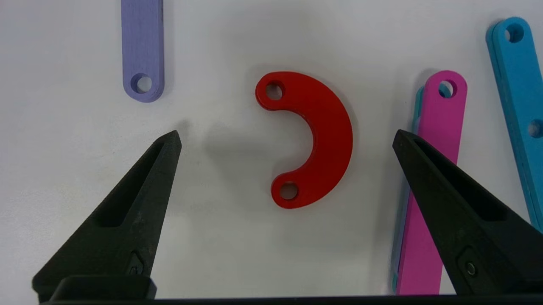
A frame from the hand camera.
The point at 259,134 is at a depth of 14.1 centimeters.
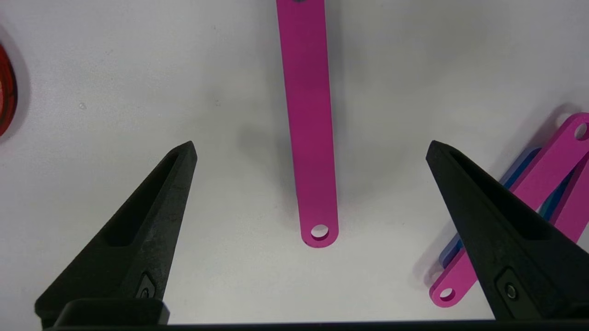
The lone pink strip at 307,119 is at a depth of 13.6 centimeters.
